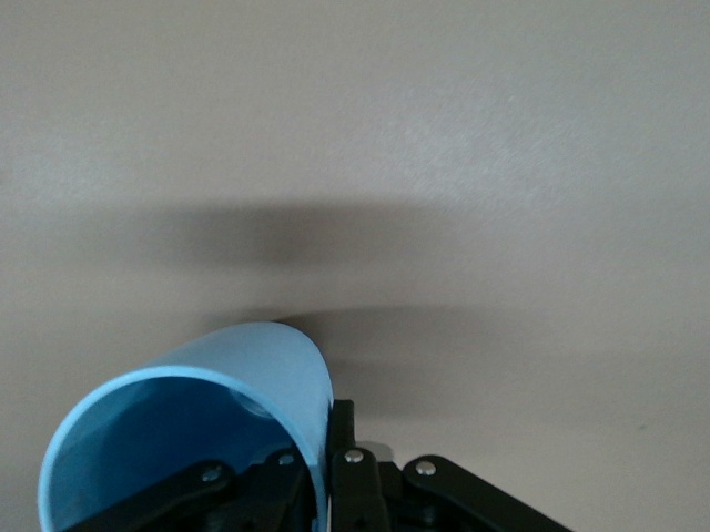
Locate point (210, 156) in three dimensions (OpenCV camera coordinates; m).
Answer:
(-0.065, -0.049, 0.189)

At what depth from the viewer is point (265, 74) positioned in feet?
0.59

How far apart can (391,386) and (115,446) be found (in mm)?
114

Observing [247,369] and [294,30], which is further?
[294,30]

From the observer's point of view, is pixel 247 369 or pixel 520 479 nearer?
pixel 247 369

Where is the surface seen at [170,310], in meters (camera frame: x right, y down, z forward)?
(-0.089, 0.021, 0.204)

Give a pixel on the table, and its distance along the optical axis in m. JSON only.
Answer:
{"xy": [444, 133], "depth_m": 0.181}

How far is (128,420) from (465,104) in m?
0.18

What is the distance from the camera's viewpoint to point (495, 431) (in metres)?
0.20

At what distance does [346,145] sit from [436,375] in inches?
4.41

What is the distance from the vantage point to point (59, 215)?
0.20 metres

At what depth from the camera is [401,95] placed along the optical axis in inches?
7.06

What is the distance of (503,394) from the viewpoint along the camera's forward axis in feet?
0.66

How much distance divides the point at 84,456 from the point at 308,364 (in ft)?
0.25

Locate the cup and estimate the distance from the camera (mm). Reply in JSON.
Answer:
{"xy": [212, 426], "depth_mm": 183}

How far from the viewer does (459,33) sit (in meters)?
0.17

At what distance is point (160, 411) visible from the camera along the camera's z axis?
0.16 m

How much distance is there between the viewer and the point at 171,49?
0.18 m

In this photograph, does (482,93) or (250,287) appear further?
(250,287)
